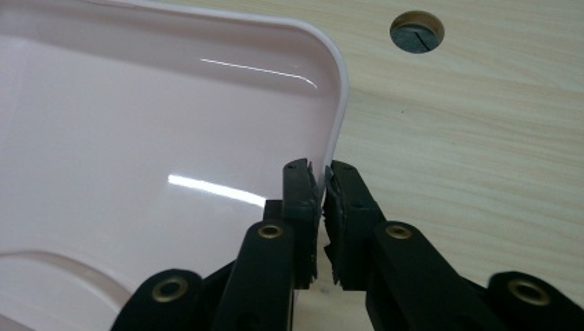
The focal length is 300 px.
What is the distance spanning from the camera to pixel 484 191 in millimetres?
233

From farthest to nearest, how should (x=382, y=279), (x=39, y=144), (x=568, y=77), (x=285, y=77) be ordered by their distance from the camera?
(x=568, y=77)
(x=39, y=144)
(x=285, y=77)
(x=382, y=279)

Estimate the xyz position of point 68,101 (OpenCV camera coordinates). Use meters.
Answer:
(-0.163, -0.046, 0.216)

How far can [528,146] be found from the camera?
0.239 metres

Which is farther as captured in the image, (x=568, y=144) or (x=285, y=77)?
(x=568, y=144)

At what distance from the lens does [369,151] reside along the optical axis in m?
0.255

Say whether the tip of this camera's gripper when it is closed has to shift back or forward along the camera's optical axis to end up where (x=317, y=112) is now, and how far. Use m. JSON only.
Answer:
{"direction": "forward", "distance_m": 0.064}

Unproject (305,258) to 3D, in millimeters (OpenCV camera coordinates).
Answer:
(4, 25, 79)

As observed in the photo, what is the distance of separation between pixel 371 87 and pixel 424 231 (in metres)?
0.132

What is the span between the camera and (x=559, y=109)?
244 millimetres

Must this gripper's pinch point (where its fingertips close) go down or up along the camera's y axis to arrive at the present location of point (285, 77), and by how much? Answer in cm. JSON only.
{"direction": "up", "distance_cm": 5.9}

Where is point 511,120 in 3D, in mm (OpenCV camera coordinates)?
(183, -37, 247)

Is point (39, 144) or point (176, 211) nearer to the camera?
point (176, 211)

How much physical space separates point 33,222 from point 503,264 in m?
0.349

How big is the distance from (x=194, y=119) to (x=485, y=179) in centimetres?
22.4

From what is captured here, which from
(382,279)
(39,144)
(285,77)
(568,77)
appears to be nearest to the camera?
(382,279)

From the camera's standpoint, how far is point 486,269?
217mm

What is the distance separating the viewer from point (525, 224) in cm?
22.3

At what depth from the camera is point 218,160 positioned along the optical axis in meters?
0.189

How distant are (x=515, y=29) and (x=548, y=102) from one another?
76mm

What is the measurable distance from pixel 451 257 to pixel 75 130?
29.2cm

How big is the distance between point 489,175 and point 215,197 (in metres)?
0.211

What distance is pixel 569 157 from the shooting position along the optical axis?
232 mm

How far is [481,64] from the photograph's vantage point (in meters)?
0.265

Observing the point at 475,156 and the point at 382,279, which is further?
the point at 475,156

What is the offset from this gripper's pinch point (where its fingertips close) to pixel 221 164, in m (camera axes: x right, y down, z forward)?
(-0.053, -0.007, 0.076)

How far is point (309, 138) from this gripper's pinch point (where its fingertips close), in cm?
6.5
